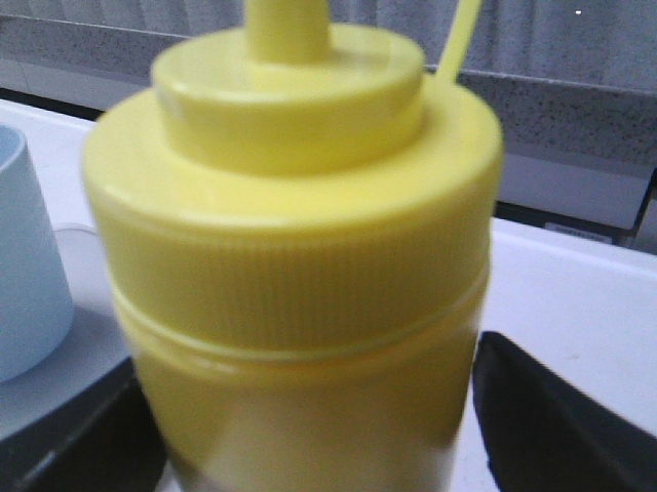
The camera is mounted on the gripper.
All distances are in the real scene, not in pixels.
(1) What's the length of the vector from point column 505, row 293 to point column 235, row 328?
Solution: around 24.6 cm
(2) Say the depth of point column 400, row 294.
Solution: around 6.7 cm
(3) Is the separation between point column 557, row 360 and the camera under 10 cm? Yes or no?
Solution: no
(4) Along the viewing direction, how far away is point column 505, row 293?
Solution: around 28.0 cm
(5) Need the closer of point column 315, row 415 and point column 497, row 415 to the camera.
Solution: point column 315, row 415
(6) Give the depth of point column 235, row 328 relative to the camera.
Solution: around 6.1 cm
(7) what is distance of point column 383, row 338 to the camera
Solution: around 6.7 cm
